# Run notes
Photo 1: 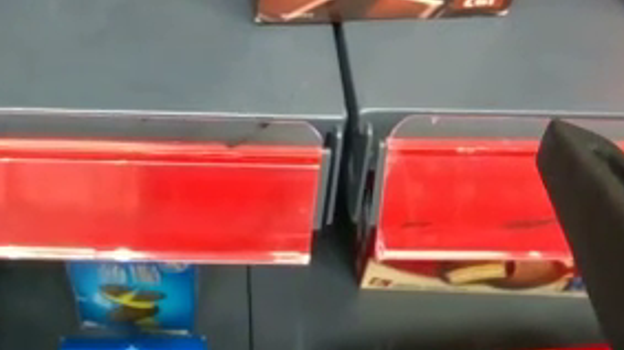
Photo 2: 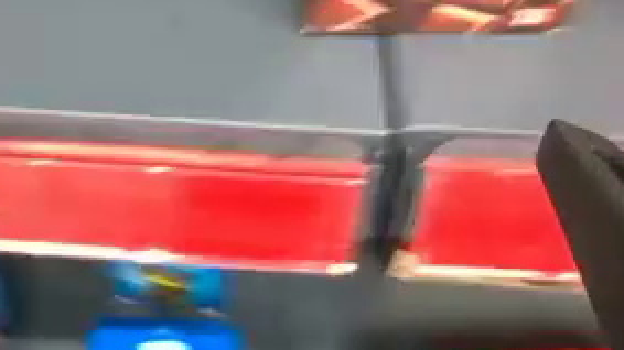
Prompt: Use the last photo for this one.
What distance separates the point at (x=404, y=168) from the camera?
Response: 23.5 cm

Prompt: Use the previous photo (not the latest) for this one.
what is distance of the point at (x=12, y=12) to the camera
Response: 24.0 cm

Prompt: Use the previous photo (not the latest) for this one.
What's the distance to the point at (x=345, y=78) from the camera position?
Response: 24.2 cm

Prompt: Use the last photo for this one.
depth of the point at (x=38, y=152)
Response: 21.7 cm

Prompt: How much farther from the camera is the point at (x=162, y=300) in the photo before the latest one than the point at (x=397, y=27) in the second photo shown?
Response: 31.3 cm

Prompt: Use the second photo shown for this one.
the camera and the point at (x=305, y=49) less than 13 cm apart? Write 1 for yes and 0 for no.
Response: 0

